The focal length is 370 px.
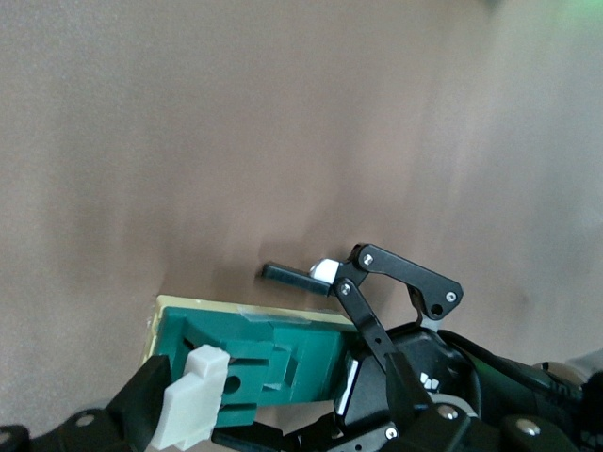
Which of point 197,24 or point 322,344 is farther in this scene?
point 322,344

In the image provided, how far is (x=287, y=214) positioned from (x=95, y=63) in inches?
4.58

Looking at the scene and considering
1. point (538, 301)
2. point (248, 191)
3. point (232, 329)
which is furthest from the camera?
point (538, 301)

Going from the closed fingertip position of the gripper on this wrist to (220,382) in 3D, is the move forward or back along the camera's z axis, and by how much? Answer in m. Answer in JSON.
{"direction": "back", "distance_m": 0.022}

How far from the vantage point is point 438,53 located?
24.7cm

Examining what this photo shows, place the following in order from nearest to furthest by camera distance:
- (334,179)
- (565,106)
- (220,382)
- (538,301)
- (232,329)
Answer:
(220,382) < (232,329) < (334,179) < (565,106) < (538,301)

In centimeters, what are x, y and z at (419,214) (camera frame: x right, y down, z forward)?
(8.4, -1.0, 26.5)

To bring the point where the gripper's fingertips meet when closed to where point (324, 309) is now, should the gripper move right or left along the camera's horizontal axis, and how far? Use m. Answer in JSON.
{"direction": "right", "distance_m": 0.024}

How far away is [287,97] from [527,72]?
0.224 m

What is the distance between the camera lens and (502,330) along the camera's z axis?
13.63 inches

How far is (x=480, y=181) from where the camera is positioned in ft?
0.956

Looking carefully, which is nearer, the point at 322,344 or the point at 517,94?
the point at 322,344

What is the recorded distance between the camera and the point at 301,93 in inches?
8.00

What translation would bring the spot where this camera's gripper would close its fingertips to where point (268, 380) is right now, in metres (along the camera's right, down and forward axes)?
(-0.007, 0.017, 0.019)

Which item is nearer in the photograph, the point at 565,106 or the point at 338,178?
the point at 338,178

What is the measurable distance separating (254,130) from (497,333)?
0.980ft

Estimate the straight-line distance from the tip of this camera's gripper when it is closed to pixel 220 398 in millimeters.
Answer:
31

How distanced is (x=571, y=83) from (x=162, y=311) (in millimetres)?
391

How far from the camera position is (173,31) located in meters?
0.167

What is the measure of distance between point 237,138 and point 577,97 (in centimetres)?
33.7

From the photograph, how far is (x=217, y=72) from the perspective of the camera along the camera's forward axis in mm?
179

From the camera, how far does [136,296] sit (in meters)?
0.179

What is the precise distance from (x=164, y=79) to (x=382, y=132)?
13.3 cm

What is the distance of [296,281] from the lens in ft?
0.676

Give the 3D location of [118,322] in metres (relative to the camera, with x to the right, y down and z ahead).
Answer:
(-0.090, 0.046, 0.176)

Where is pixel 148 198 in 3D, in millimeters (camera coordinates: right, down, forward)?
(-74, -14, 174)

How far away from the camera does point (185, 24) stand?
0.553 feet
